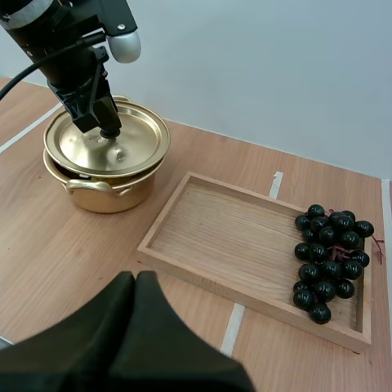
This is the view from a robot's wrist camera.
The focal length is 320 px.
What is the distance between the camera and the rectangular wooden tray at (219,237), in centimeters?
41.6 cm
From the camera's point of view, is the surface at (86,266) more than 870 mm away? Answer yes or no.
no
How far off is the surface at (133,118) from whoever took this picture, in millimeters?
460 mm
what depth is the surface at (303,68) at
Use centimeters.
47.0 cm
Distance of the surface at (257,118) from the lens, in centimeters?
54.9 cm
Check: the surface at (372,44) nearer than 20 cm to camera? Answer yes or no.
no
